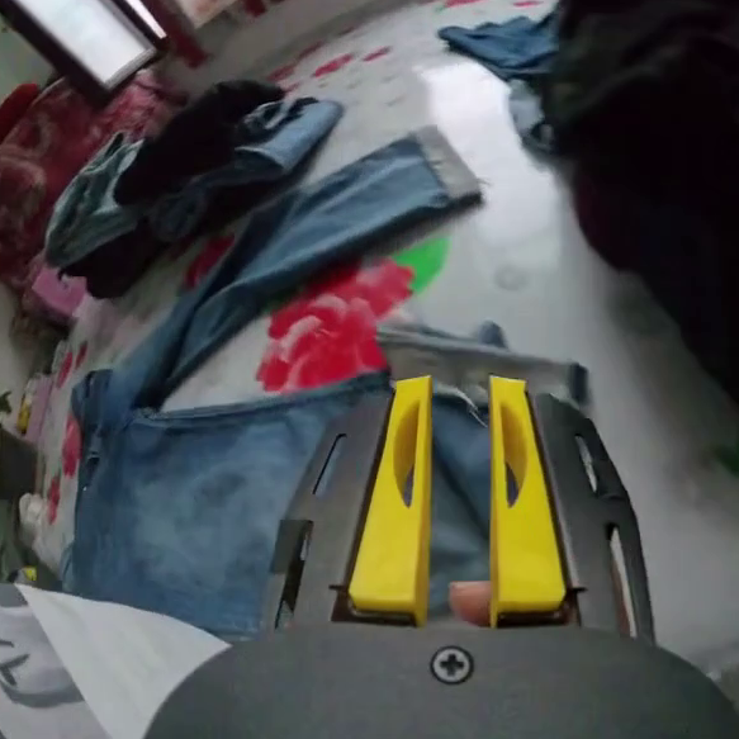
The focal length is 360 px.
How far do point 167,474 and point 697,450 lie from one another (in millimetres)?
498

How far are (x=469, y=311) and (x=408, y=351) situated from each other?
0.257 ft

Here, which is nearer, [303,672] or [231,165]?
[303,672]

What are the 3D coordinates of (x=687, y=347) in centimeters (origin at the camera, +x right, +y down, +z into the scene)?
(21.7, -1.9, 18.1)

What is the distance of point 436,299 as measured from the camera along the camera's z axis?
0.970 feet

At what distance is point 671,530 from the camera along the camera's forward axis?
148 mm

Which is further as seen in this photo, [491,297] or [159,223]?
[159,223]

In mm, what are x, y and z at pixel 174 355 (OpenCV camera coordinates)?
(-256, -20, 439)

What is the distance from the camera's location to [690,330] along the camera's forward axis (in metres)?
0.171

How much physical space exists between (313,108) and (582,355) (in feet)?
2.094

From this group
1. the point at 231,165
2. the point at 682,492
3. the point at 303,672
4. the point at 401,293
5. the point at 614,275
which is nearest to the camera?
the point at 303,672

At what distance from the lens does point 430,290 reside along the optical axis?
0.992 feet

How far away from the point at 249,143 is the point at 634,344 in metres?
0.546

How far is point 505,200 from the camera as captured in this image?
12.10 inches

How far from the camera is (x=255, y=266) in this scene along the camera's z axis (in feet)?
1.434

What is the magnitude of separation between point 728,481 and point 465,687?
0.760ft

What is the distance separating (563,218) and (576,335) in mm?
121

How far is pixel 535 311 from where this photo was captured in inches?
9.78

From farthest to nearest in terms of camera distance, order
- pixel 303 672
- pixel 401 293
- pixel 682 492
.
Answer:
1. pixel 401 293
2. pixel 682 492
3. pixel 303 672

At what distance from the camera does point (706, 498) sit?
0.143m

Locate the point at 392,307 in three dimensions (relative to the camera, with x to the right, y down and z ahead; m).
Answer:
(0.019, -0.055, 0.315)

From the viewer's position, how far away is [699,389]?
6.64 inches

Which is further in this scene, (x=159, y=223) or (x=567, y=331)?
(x=159, y=223)
